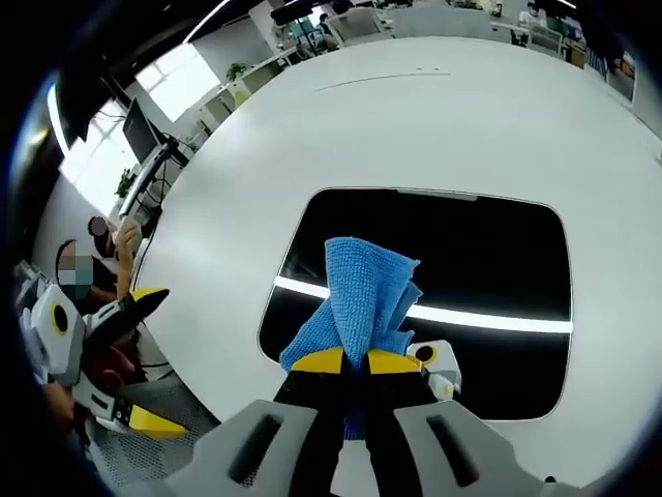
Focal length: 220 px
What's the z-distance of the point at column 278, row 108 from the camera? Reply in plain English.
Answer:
It's 0.423 m away.
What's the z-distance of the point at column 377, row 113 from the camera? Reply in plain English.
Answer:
It's 0.263 m away.
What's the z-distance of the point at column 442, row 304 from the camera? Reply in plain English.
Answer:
It's 0.126 m away.
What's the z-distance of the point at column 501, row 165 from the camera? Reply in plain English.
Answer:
It's 0.159 m away.
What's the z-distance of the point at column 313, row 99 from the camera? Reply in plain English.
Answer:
It's 0.370 m away.
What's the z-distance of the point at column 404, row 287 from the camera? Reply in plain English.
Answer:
It's 0.113 m away.
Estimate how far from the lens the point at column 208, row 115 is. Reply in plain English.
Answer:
Approximately 2.974 m.
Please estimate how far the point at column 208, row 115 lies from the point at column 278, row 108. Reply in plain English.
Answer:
My estimate is 4.166 m.
